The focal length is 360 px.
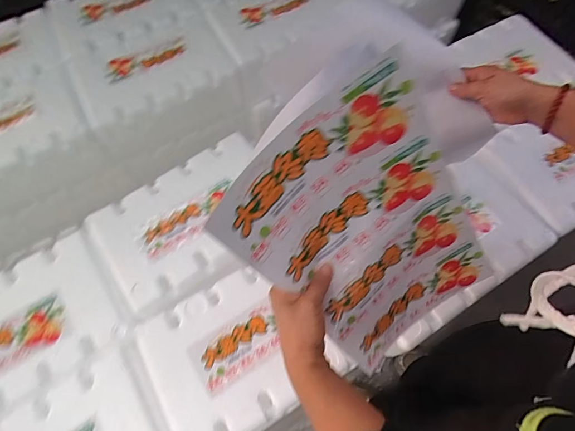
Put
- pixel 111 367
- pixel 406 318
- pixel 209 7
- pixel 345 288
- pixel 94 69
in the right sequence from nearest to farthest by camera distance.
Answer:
pixel 345 288 < pixel 406 318 < pixel 111 367 < pixel 94 69 < pixel 209 7

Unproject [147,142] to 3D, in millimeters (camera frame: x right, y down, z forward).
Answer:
(-365, -191, 930)

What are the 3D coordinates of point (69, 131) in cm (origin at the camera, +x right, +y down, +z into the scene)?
(-50.7, -19.7, 83.1)

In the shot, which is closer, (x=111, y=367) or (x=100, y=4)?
(x=111, y=367)

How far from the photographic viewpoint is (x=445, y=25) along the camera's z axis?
3.792ft

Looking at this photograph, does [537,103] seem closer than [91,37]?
Yes

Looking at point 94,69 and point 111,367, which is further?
point 94,69

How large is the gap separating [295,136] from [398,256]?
223mm

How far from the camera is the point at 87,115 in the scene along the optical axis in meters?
0.840

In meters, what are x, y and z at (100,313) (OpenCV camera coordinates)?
(-0.344, 0.179, 0.655)

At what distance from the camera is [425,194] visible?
0.431 metres

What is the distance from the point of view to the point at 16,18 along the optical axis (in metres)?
0.944

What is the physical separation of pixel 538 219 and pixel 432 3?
2.402 feet

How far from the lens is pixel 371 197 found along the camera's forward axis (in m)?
0.411

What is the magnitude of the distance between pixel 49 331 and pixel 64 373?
82mm

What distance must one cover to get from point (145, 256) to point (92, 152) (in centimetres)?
33.2

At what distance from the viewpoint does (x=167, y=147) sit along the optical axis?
0.993m

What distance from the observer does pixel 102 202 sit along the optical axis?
3.305ft

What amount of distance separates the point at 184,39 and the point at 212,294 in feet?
2.113

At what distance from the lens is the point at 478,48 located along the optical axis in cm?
89.6

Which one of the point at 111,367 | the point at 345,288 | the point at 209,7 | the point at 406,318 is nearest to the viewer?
the point at 345,288

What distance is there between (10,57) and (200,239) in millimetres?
722

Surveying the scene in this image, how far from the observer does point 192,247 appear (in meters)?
0.695
